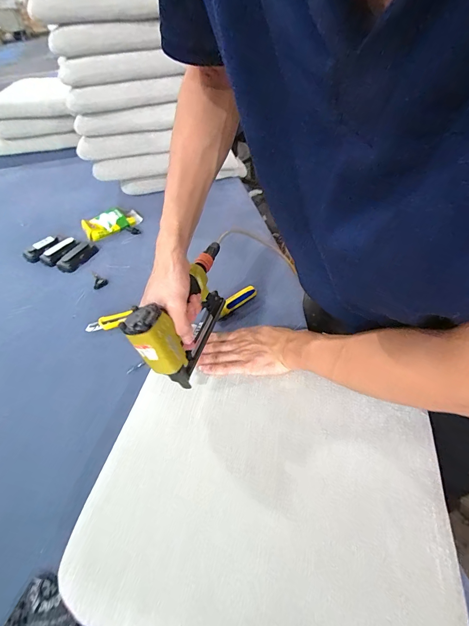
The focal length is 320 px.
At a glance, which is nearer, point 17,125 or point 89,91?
point 89,91

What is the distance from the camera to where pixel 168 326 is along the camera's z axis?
0.41 meters

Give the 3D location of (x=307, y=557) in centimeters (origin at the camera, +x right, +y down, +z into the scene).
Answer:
(7.9, 26.6, 34.6)

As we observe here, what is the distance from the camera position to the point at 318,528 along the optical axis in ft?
1.20

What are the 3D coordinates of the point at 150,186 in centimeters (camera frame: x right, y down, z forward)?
(-27.7, -41.4, 104.3)

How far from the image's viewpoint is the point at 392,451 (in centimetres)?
41.6

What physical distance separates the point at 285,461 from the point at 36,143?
1.53 metres

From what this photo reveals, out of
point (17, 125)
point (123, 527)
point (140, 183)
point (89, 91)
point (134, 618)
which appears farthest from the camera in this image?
point (17, 125)

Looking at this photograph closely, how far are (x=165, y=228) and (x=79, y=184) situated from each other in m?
0.93

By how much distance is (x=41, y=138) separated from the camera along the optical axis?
1298 mm

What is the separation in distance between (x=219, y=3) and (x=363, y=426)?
0.47 m

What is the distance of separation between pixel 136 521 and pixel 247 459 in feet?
0.49

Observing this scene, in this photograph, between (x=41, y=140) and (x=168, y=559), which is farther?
(x=41, y=140)

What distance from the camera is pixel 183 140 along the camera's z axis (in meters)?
0.41

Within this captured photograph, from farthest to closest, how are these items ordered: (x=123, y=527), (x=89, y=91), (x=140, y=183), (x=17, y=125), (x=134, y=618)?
1. (x=17, y=125)
2. (x=140, y=183)
3. (x=89, y=91)
4. (x=123, y=527)
5. (x=134, y=618)

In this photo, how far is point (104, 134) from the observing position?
3.056 ft

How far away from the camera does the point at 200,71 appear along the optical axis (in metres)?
0.38

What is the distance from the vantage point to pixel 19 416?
0.58 meters

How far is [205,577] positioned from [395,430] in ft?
0.96

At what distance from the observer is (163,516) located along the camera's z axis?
1.258ft

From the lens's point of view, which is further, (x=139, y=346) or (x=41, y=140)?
(x=41, y=140)

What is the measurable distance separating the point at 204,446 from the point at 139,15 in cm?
95.8

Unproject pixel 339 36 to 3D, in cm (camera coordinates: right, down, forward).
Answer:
(5.1, -13.3, 15.3)
